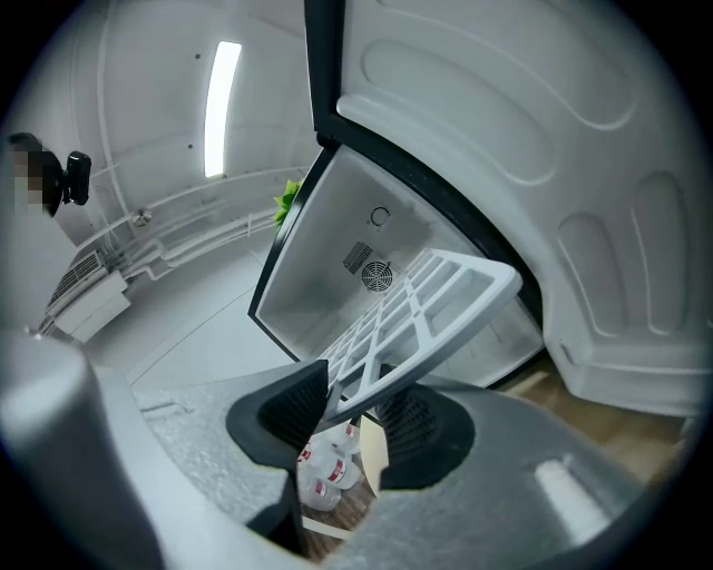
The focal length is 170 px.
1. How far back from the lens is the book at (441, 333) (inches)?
Can't see any book.
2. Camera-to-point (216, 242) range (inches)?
69.9
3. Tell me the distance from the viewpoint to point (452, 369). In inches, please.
12.2
